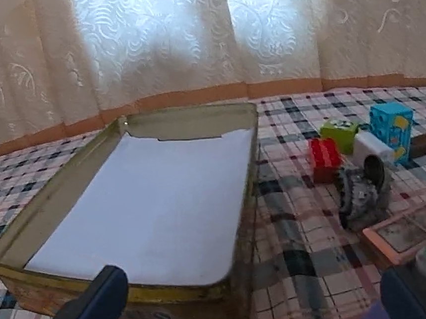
Estimate the distance from the camera to the open gold tin seen at (187,309). Report lengths in mm. No need to be exact. Reply in plain English. The camera is 146 millimeters from the open gold tin seen at (187,309).
From the camera, how far is the blue carton seen at (392,125), in mm? No need to be exact. Reply in plain English. It's roughly 289 millimeters from the lens.
depth of the red brick seen at (325,152)
Report lengths in mm. No need to be exact. Reply in plain English. I'd estimate 315 millimeters.
Tell me how wide the red brick seen at (325,152) is. Report lengths in mm. No need to be exact. Reply in plain English. It's about 34 millimeters across.
The grey crumpled cloth seen at (362,197) or the green box seen at (338,128), farther from camera? Reply in plain English. I'd go with the green box.
